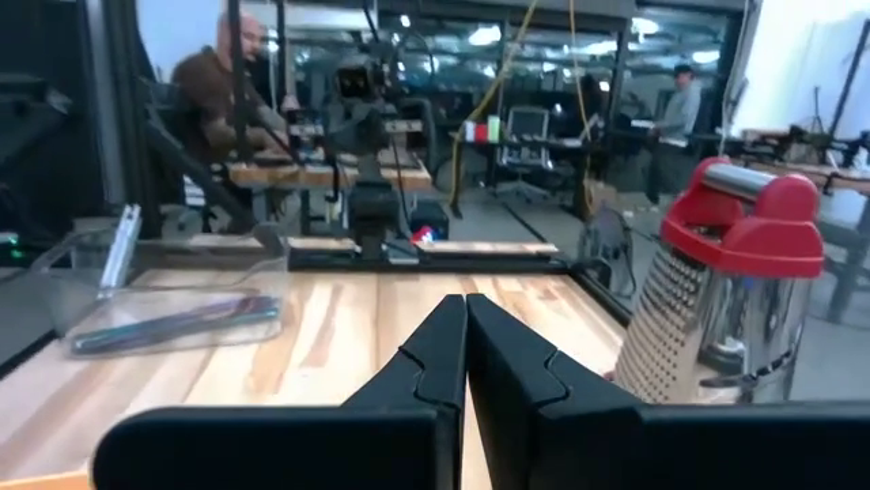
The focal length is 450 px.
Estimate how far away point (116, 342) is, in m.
0.495
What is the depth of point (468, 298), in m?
0.103
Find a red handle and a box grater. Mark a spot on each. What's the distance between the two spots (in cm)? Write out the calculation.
Red handle: at (768, 247), depth ≈ 30.4 cm
Box grater: at (711, 345), depth ≈ 33.5 cm
Difference across the image ≈ 7.7 cm
Depth difference = 33.5 - 30.4 = 3.1 cm
Total distance = sqrt(difference across the image^2 + depth difference^2) = sqrt(7.7^2 + 3.1^2) = 8.3 cm
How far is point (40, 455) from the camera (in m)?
0.356
